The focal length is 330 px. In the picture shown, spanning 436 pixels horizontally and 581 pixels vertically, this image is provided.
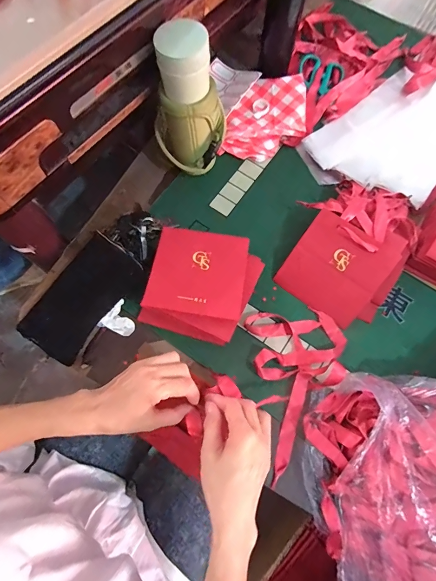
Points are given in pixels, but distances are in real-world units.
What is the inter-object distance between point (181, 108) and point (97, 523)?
56.1cm

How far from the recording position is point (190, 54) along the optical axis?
0.398 meters

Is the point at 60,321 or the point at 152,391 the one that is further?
the point at 60,321

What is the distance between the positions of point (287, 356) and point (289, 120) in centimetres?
42.5

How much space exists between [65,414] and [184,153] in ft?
1.388

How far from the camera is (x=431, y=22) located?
1110mm

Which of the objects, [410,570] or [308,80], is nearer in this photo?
[410,570]

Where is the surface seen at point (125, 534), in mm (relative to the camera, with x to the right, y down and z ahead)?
(-122, 321, 435)

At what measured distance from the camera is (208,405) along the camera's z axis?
1.278 ft

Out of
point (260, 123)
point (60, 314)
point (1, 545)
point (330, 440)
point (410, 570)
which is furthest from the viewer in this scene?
point (260, 123)

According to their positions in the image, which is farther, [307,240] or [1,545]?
[307,240]

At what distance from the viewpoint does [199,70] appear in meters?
0.422

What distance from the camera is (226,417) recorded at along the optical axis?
0.369 m

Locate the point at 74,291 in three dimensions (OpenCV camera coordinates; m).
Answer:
(-0.222, 0.002, 0.509)

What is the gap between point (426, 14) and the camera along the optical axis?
1097 mm

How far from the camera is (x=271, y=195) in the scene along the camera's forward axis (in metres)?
0.594

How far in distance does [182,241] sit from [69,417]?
0.285 metres

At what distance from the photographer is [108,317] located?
1.671 feet

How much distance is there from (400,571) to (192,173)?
2.021ft

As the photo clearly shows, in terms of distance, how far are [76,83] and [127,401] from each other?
1.175 ft

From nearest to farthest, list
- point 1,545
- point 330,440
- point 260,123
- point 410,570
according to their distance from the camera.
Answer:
point 1,545
point 410,570
point 330,440
point 260,123

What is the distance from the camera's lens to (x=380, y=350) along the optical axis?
0.534 m

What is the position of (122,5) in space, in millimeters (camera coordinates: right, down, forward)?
(-106, -316, 366)
